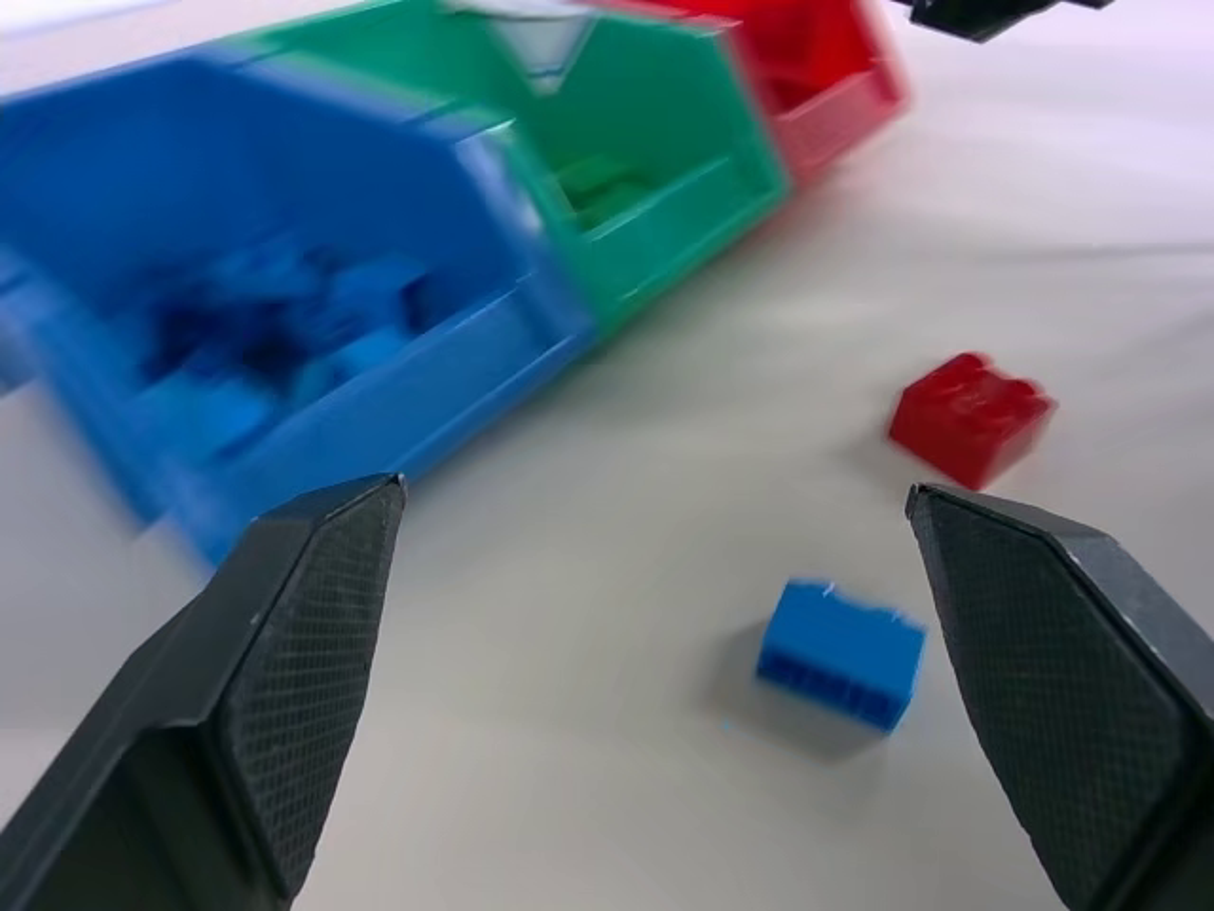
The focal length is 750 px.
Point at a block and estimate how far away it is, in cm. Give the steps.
Position in the image: (845, 653)
Edge pixels: (772, 620), (914, 682)
Span in pixels = sqrt((914 - 772)^2 + (682 - 620)^2) = 155 px
Physical span ≈ 3.2 cm
Depth = focal length * physical span / span in pixels = 750 * 3.2 / 155 = 15.5 cm
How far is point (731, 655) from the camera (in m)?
0.179
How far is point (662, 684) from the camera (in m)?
0.174
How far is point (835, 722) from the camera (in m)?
0.166
